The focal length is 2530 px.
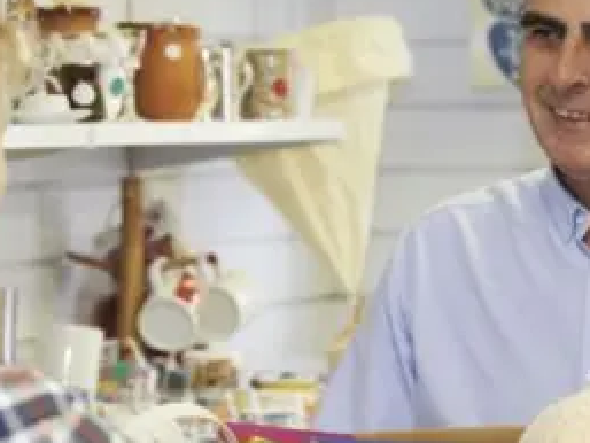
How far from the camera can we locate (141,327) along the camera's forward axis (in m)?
3.83

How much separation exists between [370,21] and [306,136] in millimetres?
430

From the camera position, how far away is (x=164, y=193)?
417 cm

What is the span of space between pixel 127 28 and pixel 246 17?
1063mm

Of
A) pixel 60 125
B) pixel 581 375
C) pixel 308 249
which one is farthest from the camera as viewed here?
pixel 308 249

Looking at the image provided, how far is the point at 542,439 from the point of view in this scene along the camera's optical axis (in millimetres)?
1932

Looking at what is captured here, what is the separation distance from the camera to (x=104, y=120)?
3362 mm

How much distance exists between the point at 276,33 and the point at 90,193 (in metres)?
0.91

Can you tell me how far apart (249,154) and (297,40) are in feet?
0.84

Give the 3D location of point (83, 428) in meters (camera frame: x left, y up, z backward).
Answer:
(0.12, -0.12, -1.46)

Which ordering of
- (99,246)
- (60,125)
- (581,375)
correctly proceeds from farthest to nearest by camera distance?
(99,246)
(60,125)
(581,375)

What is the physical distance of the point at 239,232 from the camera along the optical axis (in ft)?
14.8

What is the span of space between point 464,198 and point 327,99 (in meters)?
1.74

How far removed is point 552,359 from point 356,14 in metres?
2.68

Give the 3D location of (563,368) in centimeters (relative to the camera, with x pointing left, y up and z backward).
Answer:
(-26, -14, -246)

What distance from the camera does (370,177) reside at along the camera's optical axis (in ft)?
14.1

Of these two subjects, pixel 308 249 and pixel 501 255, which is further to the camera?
pixel 308 249

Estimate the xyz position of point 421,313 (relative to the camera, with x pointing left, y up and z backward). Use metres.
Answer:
(-0.13, -0.09, -2.54)

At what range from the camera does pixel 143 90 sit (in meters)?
3.53

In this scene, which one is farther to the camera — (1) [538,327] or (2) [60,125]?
(2) [60,125]

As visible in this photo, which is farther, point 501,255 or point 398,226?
point 398,226

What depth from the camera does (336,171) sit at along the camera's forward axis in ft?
13.9

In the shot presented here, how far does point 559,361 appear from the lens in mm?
2460
